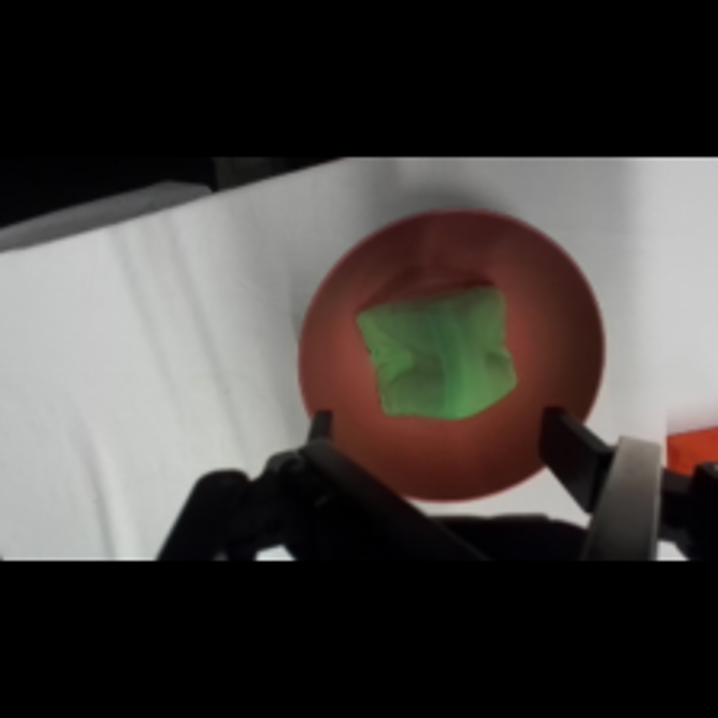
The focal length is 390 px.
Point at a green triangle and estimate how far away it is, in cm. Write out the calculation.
Position in the image: (437, 350)
Edges: (376, 370), (505, 346)
Span in the image = sqrt((505 - 376)^2 + (370 - 346)^2) = 131 px
Real span ≈ 8.7 cm
Depth = focal length * real span / span in the image = 390 * 8.7 / 131 = 25.9 cm
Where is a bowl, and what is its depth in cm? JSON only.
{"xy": [328, 376], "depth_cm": 25.1}
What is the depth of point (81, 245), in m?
0.265
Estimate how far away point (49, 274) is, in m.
0.270
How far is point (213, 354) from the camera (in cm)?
28.4
